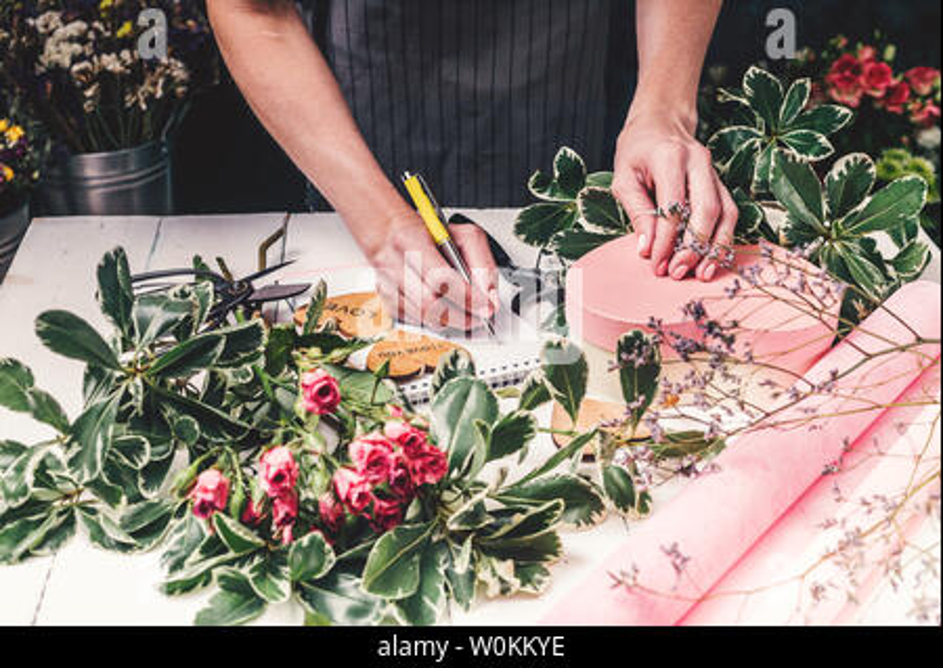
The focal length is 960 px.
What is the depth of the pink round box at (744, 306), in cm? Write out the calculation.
Edge pixels: (567, 317), (838, 320)
True span ≈ 24.5 cm
Apparent span = √((838 − 567)² + (320 − 317)²) = 271 px
Depth = focal length × true span / apparent span = 960 × 24.5 / 271 = 86.8 cm
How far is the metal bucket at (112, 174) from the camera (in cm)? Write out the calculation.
Edge pixels: (34, 196), (172, 189)
True span ≈ 21.0 cm
Apparent span = √((172 − 34)² + (196 − 189)²) = 138 px
Depth = focal length × true span / apparent span = 960 × 21.0 / 138 = 146.1 cm
